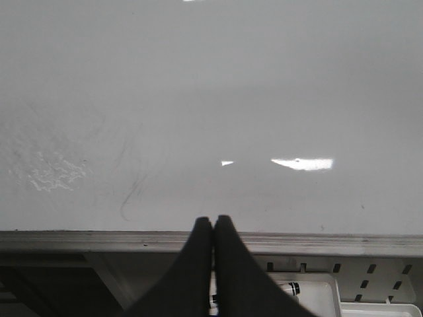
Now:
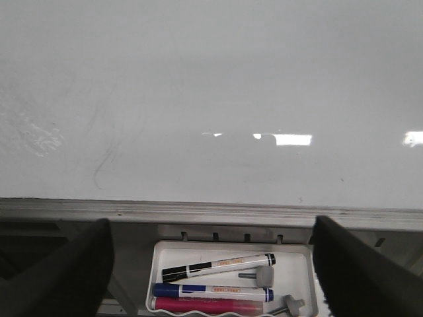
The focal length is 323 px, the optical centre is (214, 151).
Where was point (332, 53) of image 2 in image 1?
[344, 85]
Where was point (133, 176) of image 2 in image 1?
[158, 207]
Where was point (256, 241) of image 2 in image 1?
[279, 270]
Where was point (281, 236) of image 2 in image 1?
[304, 264]
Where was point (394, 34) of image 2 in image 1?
[403, 65]
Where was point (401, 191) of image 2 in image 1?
out of view
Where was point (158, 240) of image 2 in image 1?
hidden
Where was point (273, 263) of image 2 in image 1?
[298, 292]
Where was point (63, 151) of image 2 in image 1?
[92, 185]
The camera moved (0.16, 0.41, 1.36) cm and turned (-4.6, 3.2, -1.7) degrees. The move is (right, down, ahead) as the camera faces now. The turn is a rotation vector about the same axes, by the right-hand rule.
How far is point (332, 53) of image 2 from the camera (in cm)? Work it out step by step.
Match in image 1: (344, 85)
Lens distortion: small
Corrected for the turn = (344, 85) rotated by (4.6, -3.2, 1.7) degrees = (328, 63)
Parallax in y = 63 − 53 = 10 px
Pixels from centre = 63 − 151 = -88 px
Depth = (focal length × move down − pixels from centre × move ahead) ÷ parallax = (323 × 0.41 − (-88) × 1.36) ÷ 10 = (132.43 − (-119.68)) ÷ 10 = 252.11 ÷ 10 = 25.2 cm
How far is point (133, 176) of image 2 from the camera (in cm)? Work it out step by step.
Match in image 1: (158, 207)
Lens distortion: small
Corrected for the turn = (158, 207) rotated by (4.6, -3.2, 1.7) degrees = (139, 179)
Parallax in x = 139 − 133 = 6 px, too small to triangulate
Depth by eye ≈ 28.9 cm
